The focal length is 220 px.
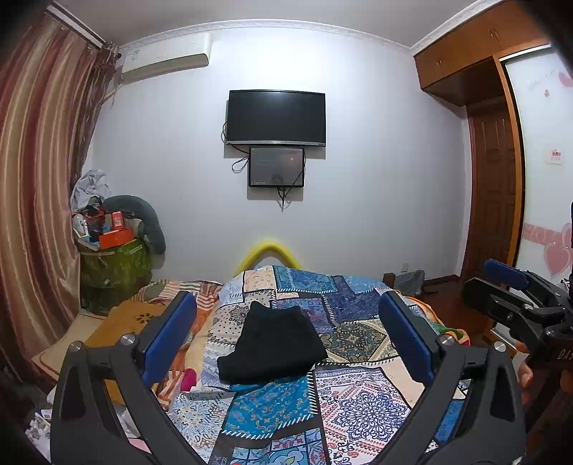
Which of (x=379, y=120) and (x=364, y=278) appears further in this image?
(x=379, y=120)

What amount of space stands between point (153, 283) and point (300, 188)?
1.177 m

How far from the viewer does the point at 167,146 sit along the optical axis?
1.423m

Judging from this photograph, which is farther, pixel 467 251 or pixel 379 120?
pixel 467 251

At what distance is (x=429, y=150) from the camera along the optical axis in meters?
1.676

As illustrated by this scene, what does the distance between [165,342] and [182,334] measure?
0.013 m

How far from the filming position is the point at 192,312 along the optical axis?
94 millimetres

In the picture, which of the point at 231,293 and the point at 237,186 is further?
the point at 237,186

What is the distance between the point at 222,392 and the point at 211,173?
1.435m

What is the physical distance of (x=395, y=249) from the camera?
1825 mm

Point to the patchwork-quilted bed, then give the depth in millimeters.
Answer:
(358, 393), 328 millimeters

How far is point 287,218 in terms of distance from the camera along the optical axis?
1648 millimetres

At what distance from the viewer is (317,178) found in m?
1.614

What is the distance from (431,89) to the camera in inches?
57.76

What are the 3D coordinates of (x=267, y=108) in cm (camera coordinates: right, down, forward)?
(-14.3, -87.2, 139.8)

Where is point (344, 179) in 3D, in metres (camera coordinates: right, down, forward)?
(0.444, -0.395, 1.638)

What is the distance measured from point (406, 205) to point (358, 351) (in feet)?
5.295

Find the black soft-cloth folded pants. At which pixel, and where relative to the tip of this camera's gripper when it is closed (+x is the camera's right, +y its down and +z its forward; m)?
(270,349), offset (-0.045, 0.289, 0.409)

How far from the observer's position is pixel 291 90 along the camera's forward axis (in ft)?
4.558
